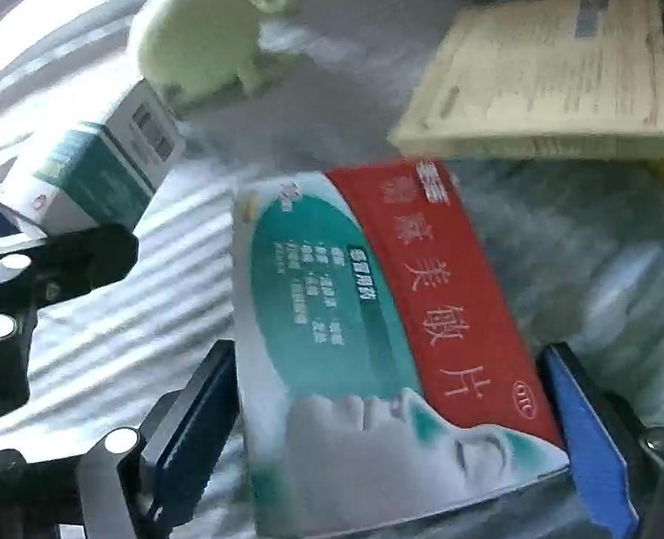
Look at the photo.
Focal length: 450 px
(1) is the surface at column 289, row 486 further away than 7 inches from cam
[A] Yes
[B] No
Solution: [B] No
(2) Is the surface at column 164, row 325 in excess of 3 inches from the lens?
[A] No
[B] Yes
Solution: [B] Yes
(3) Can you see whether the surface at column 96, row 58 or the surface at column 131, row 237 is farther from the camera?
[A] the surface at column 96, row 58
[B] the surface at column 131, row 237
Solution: [A] the surface at column 96, row 58
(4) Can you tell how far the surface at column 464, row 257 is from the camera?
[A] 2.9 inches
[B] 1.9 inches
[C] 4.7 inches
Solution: [C] 4.7 inches
